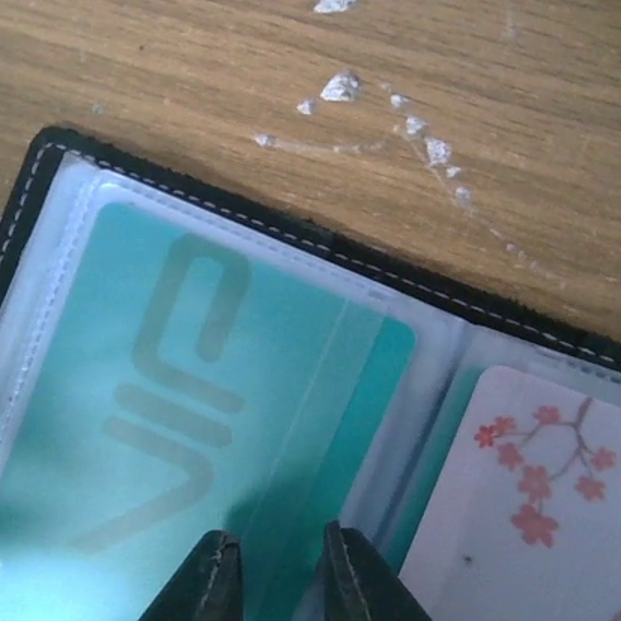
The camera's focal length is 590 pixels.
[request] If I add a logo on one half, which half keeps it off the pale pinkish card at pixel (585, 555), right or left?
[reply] Left
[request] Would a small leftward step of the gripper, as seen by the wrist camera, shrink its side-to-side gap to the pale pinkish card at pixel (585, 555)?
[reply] No
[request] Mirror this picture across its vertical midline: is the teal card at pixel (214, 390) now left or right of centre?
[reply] Right
